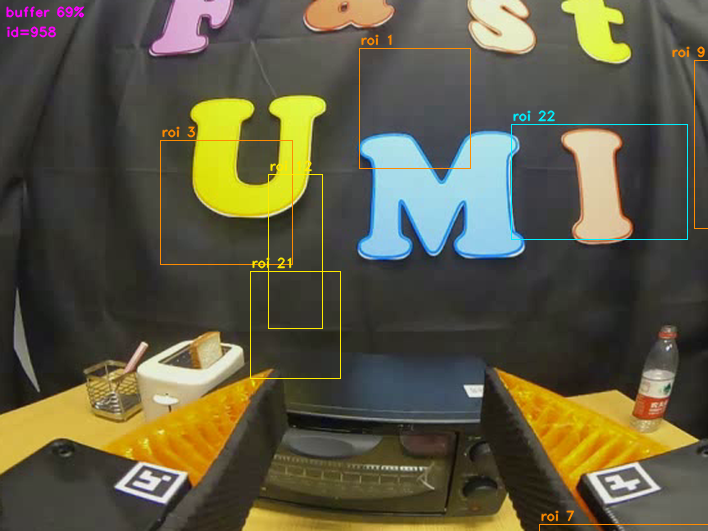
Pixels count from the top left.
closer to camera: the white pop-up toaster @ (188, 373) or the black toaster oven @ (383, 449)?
The black toaster oven is in front.

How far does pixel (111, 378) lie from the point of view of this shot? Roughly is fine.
The depth is 25 inches.

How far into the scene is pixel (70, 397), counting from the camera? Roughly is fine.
The depth is 26 inches.

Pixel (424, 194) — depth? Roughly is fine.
It's about 33 inches away.

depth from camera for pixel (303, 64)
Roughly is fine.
35 inches or so.

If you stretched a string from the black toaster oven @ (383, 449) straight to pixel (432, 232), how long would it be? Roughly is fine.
It comes to 22 inches.

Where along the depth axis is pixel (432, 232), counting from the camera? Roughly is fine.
The camera is 33 inches from pixel (432, 232).

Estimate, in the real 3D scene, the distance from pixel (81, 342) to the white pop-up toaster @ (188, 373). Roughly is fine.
My estimate is 22 inches.

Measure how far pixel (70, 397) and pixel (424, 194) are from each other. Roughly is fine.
Roughly 35 inches.

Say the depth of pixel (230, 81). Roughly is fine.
Roughly 35 inches.

